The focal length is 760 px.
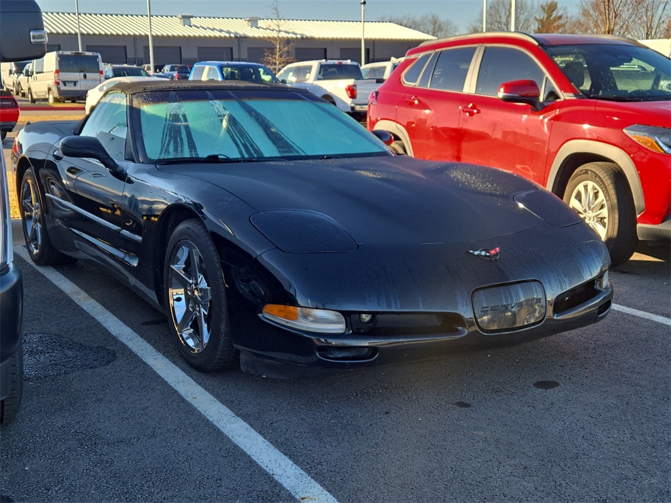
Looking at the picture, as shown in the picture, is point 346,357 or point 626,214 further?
point 626,214

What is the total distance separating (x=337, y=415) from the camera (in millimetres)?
3191

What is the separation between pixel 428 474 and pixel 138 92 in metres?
3.01

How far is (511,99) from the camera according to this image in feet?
20.2

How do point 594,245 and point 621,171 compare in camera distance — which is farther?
point 621,171

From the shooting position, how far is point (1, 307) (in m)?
2.57

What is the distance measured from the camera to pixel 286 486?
261 cm

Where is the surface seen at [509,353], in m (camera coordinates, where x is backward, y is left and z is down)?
(-3.86, -0.88, 0.52)

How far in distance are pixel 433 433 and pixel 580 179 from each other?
3.46 metres

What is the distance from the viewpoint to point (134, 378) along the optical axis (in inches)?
142

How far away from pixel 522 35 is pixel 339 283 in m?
4.57

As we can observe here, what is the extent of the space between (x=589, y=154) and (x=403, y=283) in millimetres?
3356

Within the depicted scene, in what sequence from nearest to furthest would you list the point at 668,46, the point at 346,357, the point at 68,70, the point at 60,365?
1. the point at 346,357
2. the point at 60,365
3. the point at 668,46
4. the point at 68,70

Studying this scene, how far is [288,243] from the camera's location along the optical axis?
3.17 metres

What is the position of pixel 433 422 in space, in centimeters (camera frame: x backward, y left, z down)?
(-312, -40, 70)

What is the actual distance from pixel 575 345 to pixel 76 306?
9.79ft

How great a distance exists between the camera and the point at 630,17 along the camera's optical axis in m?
26.7

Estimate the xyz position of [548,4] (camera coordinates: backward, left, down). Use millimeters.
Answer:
(-65375, -18237, -21215)

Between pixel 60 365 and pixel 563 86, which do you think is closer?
pixel 60 365

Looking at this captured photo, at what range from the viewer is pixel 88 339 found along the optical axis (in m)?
4.16

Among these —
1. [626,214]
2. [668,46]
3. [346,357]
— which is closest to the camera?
[346,357]

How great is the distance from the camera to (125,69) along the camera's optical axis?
104 ft

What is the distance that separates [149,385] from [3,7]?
177 centimetres
